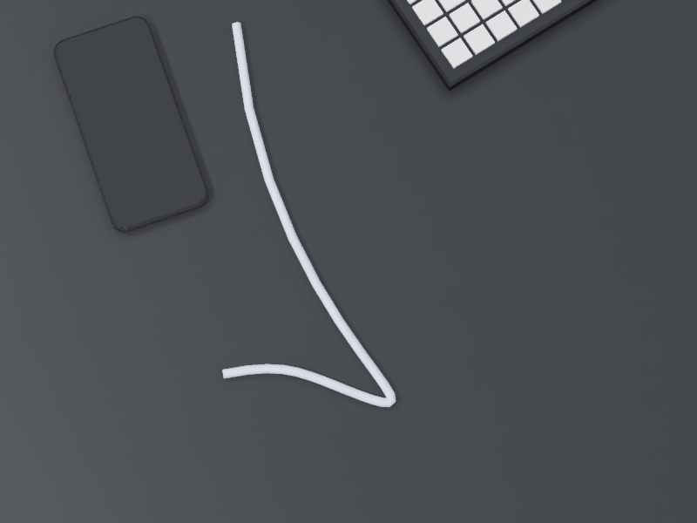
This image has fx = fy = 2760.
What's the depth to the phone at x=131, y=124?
about 1.96 m
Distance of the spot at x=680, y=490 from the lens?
about 1.91 m
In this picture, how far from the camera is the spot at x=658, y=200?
about 1.96 m
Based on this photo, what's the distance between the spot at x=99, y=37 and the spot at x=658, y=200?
about 0.41 m
